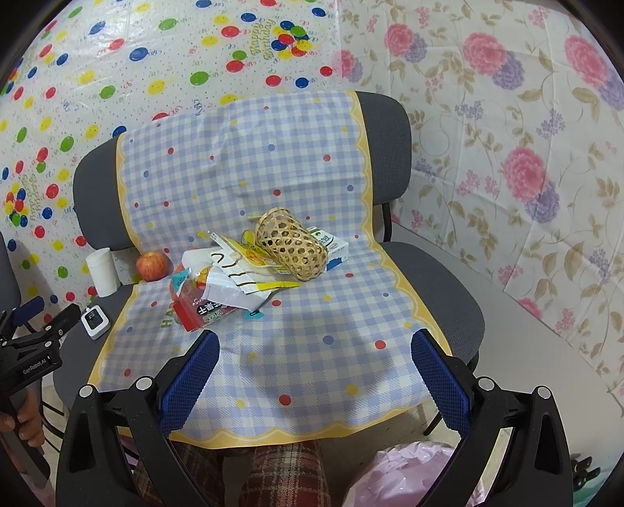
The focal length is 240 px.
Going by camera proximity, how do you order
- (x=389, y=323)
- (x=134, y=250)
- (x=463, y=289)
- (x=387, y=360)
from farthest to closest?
(x=134, y=250)
(x=463, y=289)
(x=389, y=323)
(x=387, y=360)

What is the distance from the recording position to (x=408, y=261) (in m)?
0.47

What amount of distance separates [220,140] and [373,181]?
0.34 metres

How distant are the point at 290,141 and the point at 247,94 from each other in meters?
0.29

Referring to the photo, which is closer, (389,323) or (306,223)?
(389,323)

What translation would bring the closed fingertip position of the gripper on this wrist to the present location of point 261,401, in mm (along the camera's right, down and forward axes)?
(-68, 135, 137)

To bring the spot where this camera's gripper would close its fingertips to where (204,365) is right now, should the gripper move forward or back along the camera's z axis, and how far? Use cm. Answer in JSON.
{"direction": "back", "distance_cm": 3.8}

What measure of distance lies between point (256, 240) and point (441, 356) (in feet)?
1.38

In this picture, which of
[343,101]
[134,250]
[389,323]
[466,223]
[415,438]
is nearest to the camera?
[389,323]

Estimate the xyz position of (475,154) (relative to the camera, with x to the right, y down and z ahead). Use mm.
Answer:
(359, -248, 403)

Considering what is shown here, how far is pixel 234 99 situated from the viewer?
0.54 meters

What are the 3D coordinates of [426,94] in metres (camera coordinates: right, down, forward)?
(0.278, -0.427, 0.439)

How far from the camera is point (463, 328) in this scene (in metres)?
0.31

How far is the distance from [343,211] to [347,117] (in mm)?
220

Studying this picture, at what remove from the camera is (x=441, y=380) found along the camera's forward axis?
0.07 meters

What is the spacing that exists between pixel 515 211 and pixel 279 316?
517 mm

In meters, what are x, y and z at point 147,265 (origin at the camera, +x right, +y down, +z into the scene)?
(-0.376, -0.002, 0.446)

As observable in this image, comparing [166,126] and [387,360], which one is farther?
[166,126]

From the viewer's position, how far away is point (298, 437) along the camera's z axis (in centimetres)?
25.9

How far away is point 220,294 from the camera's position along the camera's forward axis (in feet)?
1.12

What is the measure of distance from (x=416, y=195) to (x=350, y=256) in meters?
0.29

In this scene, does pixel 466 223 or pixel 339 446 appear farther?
pixel 339 446

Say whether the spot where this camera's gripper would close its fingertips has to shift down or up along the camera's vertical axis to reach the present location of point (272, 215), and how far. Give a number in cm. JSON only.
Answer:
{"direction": "up", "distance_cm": 13.1}

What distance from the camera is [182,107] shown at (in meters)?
0.47

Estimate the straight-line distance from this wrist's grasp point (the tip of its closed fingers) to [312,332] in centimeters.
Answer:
21.7

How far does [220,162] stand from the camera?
43.7cm

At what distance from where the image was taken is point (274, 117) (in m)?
0.43
